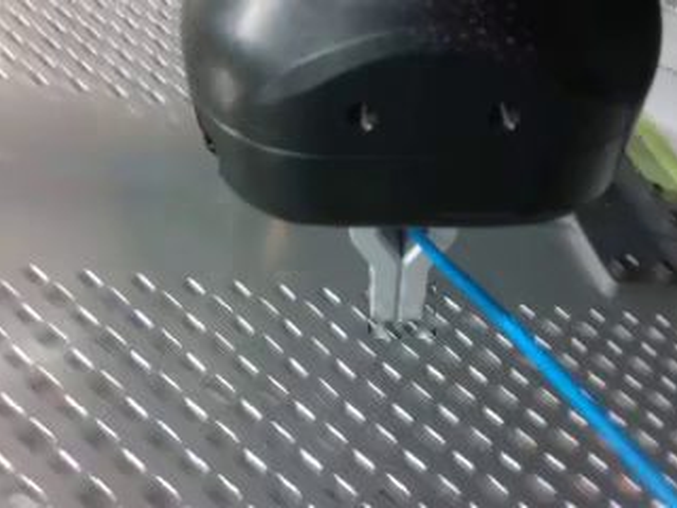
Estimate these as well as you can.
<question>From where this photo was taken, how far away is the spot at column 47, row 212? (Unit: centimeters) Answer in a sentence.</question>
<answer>The estimated depth of the spot at column 47, row 212 from the camera is 28.4 cm.</answer>
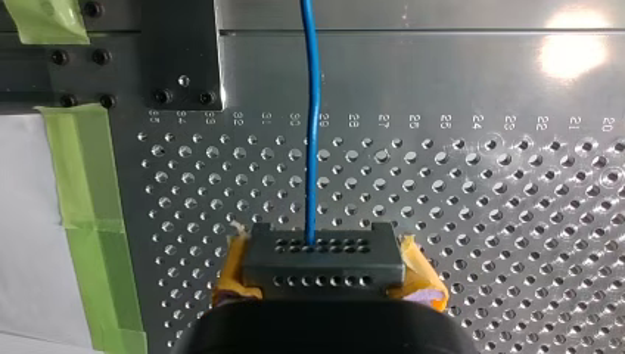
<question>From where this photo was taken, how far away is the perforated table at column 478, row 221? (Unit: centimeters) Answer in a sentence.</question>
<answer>The estimated depth of the perforated table at column 478, row 221 from the camera is 31.3 cm.</answer>
